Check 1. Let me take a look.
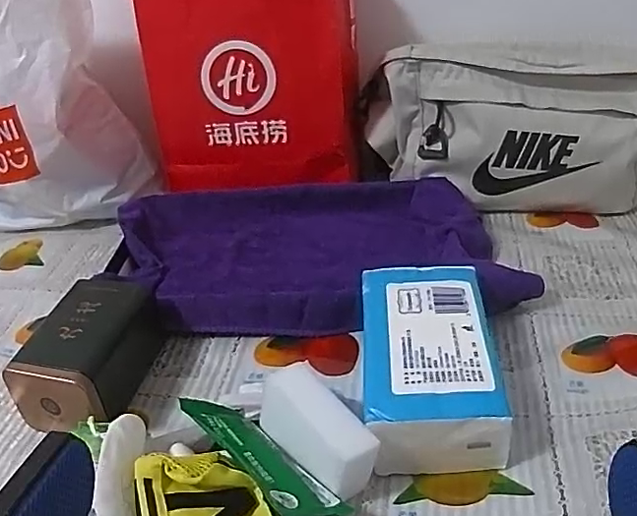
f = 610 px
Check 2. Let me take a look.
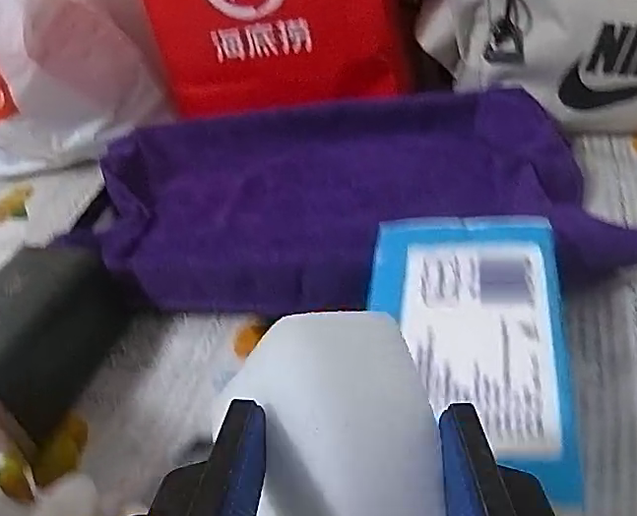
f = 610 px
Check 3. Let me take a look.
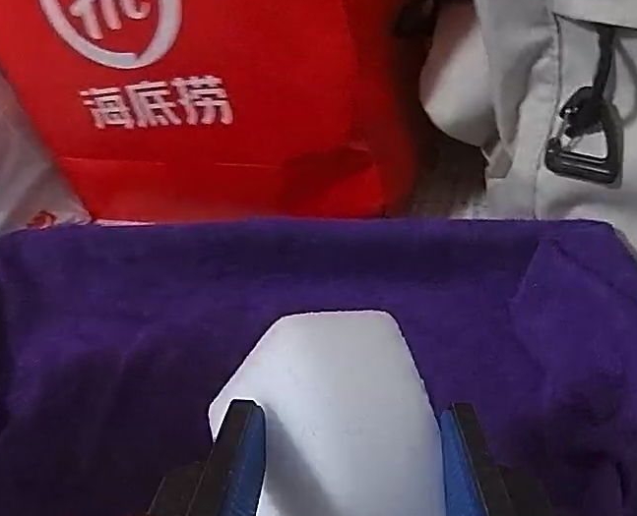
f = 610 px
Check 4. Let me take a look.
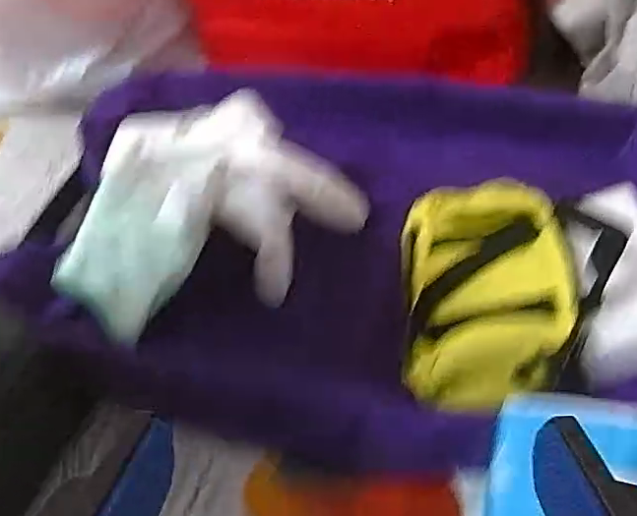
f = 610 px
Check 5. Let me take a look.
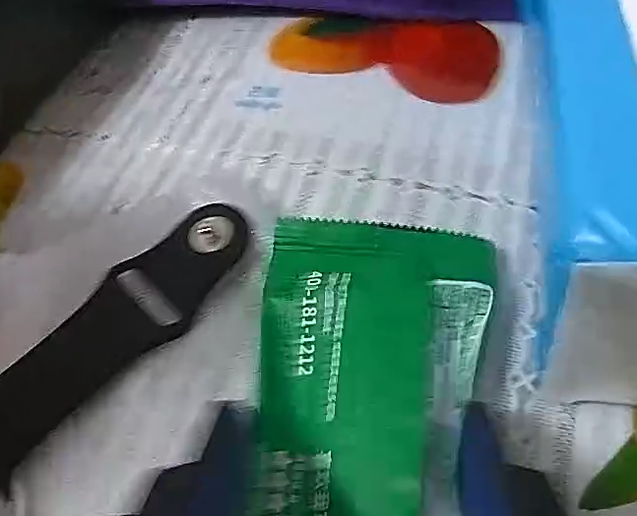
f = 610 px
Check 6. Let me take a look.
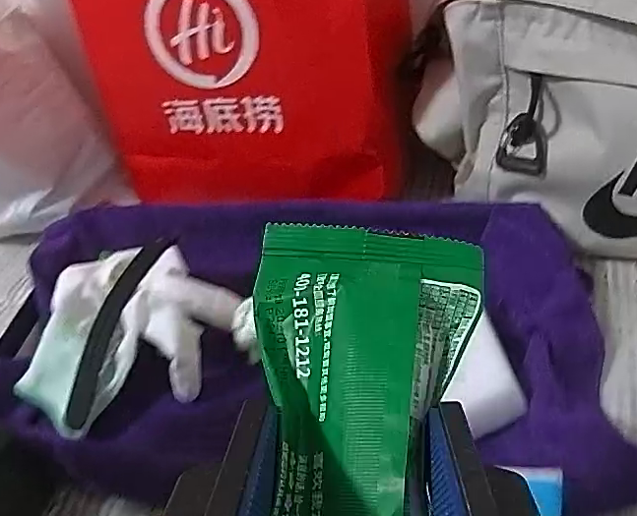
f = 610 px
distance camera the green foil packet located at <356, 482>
About 0.110 meters
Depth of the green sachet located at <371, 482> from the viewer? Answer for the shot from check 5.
About 0.110 meters
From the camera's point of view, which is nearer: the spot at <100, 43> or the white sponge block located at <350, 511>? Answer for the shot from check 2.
The white sponge block located at <350, 511>
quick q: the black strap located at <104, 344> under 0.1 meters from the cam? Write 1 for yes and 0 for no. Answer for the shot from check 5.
0
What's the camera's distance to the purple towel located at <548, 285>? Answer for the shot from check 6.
About 0.317 meters
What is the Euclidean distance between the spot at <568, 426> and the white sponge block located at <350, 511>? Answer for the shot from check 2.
About 0.124 meters
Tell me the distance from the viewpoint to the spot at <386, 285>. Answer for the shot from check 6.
About 0.135 meters
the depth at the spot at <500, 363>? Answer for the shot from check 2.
About 0.228 meters
